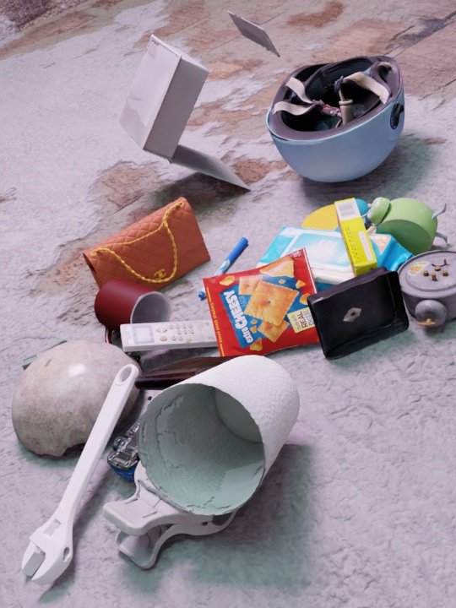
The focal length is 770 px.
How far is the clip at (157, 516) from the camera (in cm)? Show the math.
Opposite edges: (136, 468), (233, 519)
Actual span: about 11.7 cm
Span in the image = sqrt((233 - 136)^2 + (519 - 468)^2) = 110 px
Depth = focal length * actual span / span in the image = 770 * 11.7 / 110 = 81.9 cm
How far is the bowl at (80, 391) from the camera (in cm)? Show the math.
Opposite edges: (99, 341), (28, 450)
Actual span: about 16.6 cm
Span in the image = sqrt((99 - 28)^2 + (450 - 341)^2) = 130 px
Depth = focal length * actual span / span in the image = 770 * 16.6 / 130 = 98.3 cm
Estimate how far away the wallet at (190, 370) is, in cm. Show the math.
Opposite edges: (138, 388), (234, 356)
Actual span: about 12.4 cm
Span in the image = sqrt((234 - 138)^2 + (388 - 356)^2) = 101 px
Depth = focal length * actual span / span in the image = 770 * 12.4 / 101 = 94.5 cm
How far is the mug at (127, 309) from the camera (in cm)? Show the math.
Opposite edges: (94, 312), (170, 312)
Actual span: about 10.8 cm
Span in the image = 170 - 94 = 76 px
Depth = focal length * actual span / span in the image = 770 * 10.8 / 76 = 109.4 cm
